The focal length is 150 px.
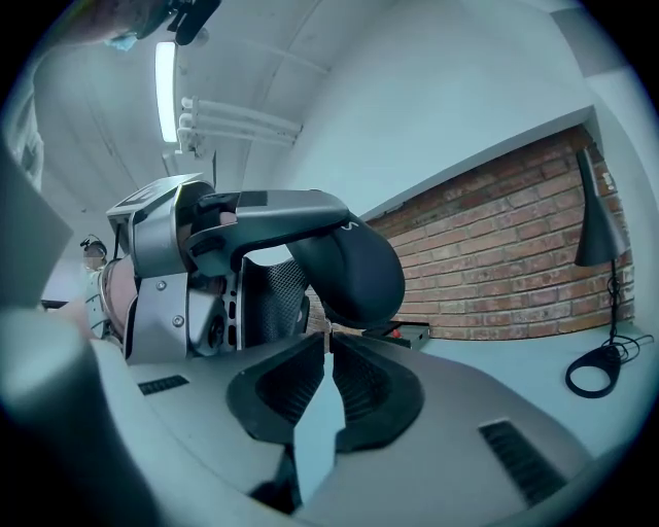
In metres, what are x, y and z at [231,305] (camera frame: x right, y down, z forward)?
(-0.088, 0.040, 0.123)

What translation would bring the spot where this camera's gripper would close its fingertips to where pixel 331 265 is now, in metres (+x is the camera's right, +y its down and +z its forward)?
(0.008, -0.049, 0.012)

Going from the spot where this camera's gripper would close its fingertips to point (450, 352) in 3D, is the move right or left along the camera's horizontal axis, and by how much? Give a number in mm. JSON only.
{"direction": "right", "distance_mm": 480}

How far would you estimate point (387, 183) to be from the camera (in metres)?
0.72

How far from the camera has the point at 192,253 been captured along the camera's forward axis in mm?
98

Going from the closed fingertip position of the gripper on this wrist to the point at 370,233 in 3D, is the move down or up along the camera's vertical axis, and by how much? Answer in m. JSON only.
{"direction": "up", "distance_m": 0.075}

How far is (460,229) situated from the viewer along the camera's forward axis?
53.3cm

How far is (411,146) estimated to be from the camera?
0.58 meters

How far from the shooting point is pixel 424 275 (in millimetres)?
677

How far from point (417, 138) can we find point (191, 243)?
2.836 feet

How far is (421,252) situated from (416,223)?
5.71 inches

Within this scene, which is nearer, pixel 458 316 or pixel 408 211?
pixel 458 316

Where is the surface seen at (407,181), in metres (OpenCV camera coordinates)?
(0.354, -0.358, 0.624)

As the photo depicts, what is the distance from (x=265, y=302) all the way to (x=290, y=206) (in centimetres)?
8.5

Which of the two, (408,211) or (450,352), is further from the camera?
(408,211)

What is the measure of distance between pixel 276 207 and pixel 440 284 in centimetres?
75.5

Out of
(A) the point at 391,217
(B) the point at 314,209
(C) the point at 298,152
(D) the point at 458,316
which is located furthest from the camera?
(C) the point at 298,152

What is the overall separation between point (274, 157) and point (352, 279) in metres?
2.84

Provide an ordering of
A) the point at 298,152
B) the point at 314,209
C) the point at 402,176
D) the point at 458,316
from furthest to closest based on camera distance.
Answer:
the point at 298,152 → the point at 402,176 → the point at 458,316 → the point at 314,209

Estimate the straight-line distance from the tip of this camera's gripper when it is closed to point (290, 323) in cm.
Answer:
3.5

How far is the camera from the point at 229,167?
2.19 meters

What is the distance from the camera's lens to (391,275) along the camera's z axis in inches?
4.53

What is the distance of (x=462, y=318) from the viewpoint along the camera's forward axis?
0.52 meters

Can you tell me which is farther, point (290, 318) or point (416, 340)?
point (416, 340)

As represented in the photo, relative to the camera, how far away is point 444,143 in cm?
45.1

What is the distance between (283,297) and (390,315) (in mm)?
92

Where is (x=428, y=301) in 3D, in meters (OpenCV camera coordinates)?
(0.472, 0.195, 0.657)
